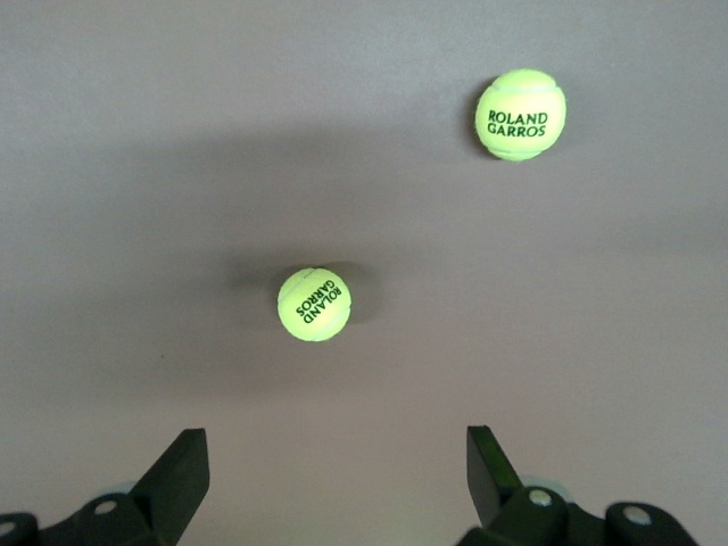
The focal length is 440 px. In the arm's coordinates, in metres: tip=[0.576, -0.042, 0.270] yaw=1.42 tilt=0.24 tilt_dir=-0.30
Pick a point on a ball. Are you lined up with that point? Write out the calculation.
Ball: at (521, 108)
Going straight down, the gripper lands at: (361, 236)
Gap right in the picture ≈ 0.121 m
Gap up in the picture ≈ 0.114 m
Picture right, in the arm's axes = (cos(yaw), sin(yaw)) = (cos(1.42), sin(1.42)) = (0.150, 0.989)
Picture up, in the arm's axes = (-sin(yaw), cos(yaw)) = (-0.989, 0.150)
Move = gap right × picture right + gap up × picture up = 0.121 × (0.150, 0.989) + 0.114 × (-0.989, 0.150) = (-0.095, 0.137) m
Goal = tip + move = (0.576, -0.042) + (-0.095, 0.137) = (0.481, 0.095) m
Distance to move = √((-0.095)² + 0.137²) = 0.167 m
Lined up (within 0.02 m)? 0.167 ≥ 0.02, so no
